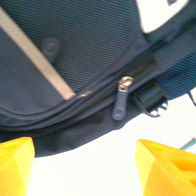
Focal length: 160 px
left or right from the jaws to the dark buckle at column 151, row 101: right
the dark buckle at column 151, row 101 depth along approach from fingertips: 3 inches
